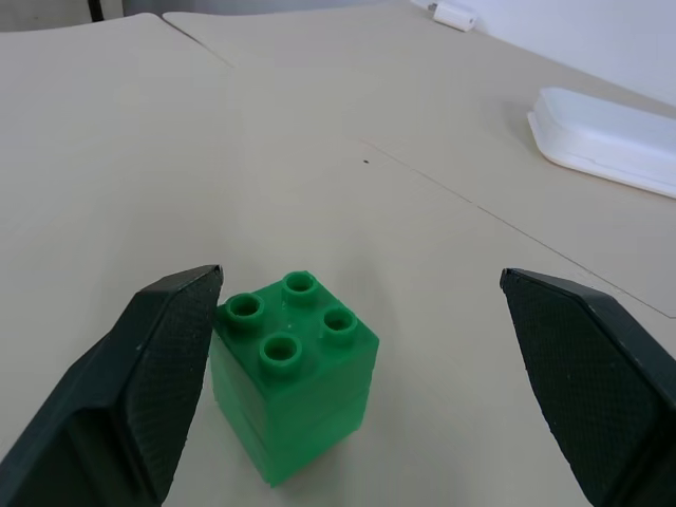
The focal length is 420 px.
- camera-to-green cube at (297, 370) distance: 0.096 m
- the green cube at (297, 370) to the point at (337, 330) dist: 0.018 m
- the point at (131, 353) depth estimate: 0.061 m
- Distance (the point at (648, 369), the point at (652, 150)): 0.321 m
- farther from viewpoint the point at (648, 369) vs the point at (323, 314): the point at (323, 314)
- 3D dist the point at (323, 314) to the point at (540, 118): 0.333 m
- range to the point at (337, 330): 0.110 m
